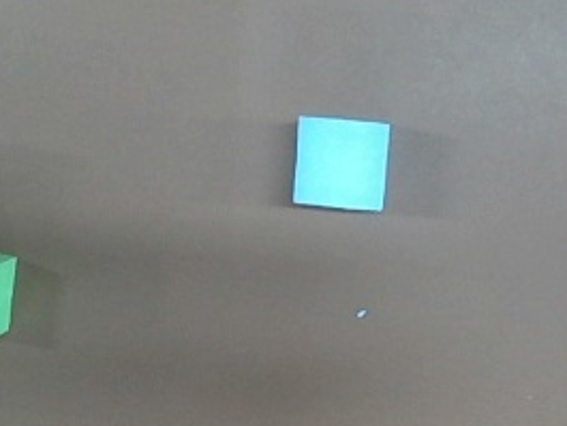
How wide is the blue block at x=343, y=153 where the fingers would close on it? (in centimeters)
6 cm.

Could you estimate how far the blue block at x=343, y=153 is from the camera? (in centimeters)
55 cm.

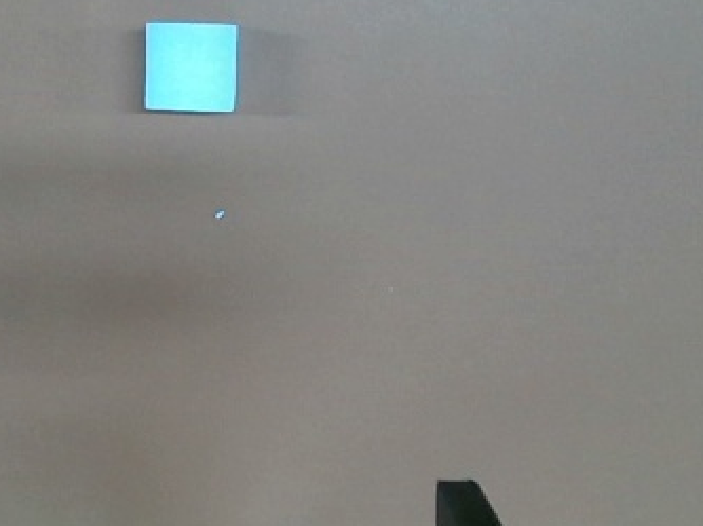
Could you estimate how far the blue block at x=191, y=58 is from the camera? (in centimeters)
55 cm.

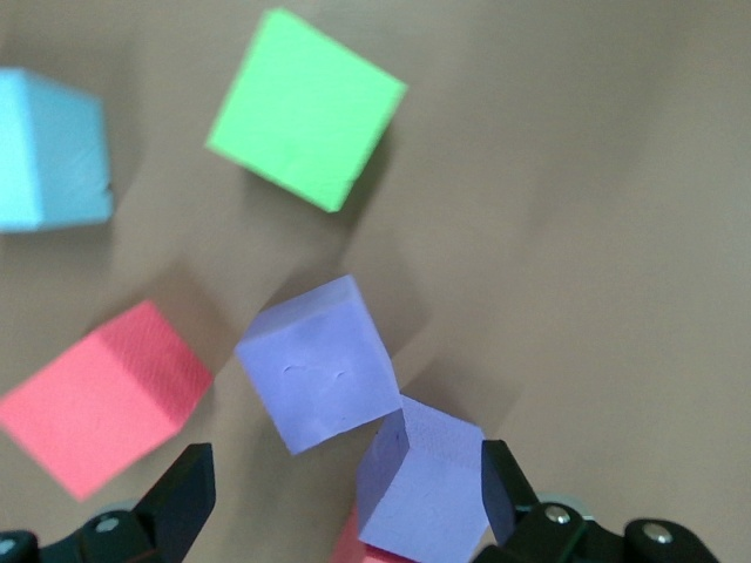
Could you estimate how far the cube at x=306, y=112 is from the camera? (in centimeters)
18 cm.

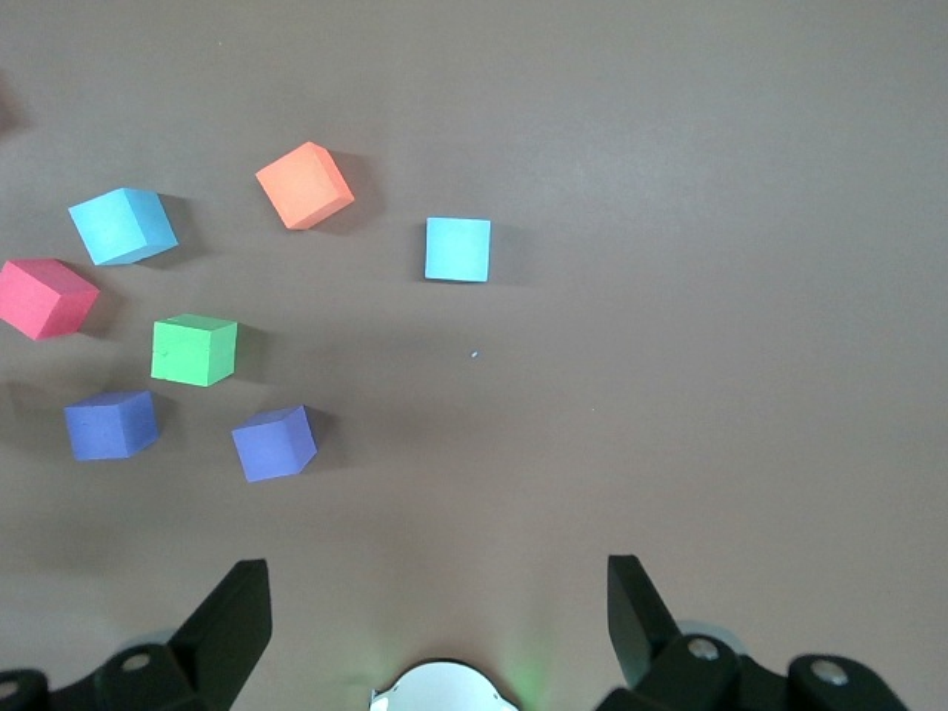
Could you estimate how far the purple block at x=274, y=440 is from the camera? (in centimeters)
60 cm.

